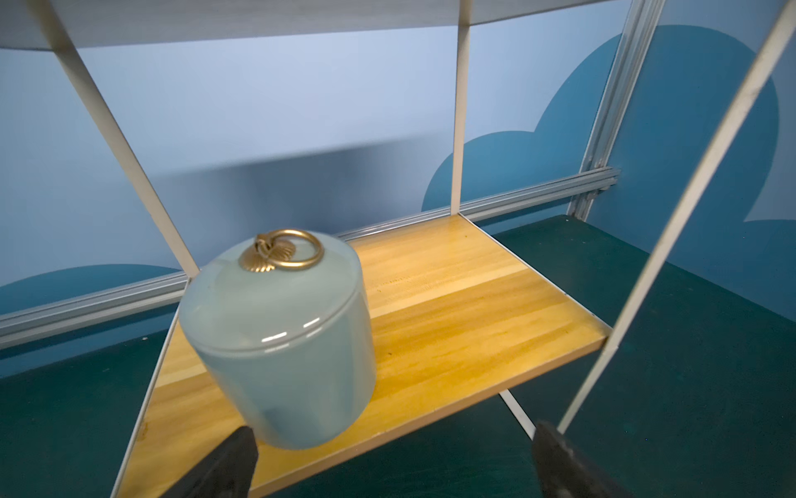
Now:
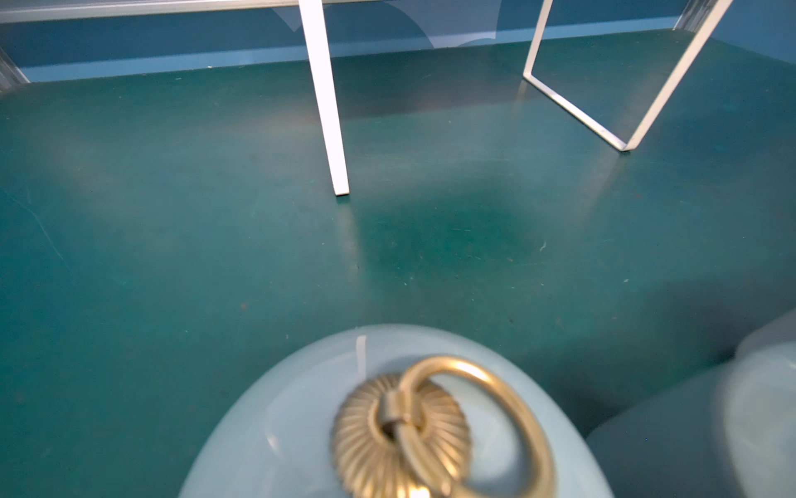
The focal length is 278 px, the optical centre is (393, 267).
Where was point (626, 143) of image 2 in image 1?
hidden
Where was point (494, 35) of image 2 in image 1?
hidden
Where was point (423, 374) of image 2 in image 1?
moved
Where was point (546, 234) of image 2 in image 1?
out of view
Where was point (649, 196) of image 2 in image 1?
out of view
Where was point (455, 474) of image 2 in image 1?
moved
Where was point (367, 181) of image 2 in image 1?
out of view
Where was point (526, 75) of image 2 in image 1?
hidden
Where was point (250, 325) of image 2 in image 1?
out of view
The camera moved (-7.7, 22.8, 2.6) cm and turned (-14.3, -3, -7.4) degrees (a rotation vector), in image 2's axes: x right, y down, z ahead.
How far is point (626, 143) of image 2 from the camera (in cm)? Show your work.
In image 1: hidden, so can't triangulate
Depth by eye ≈ 27.0 cm
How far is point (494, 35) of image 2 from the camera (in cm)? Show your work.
In image 1: hidden, so can't triangulate
Depth by eye ≈ 47.2 cm
